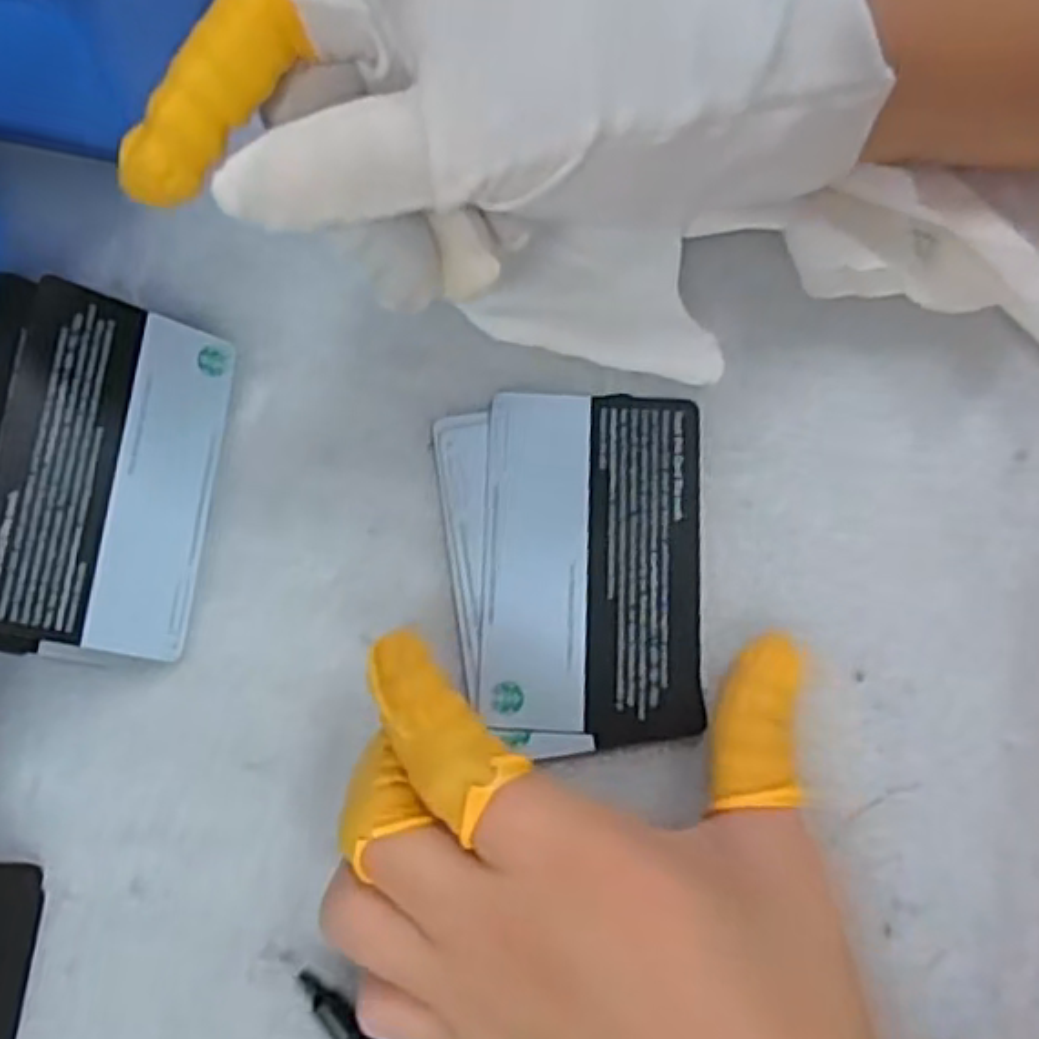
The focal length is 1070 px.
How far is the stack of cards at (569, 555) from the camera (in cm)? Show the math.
Opposite edges: (565, 394), (565, 759)
Physical size ~ 9.1 cm
Size in pixels = 759 - 394 = 365 px
Distance = focal length * physical size / size in pixels = 1070 * 9.1 / 365 = 26.7 cm
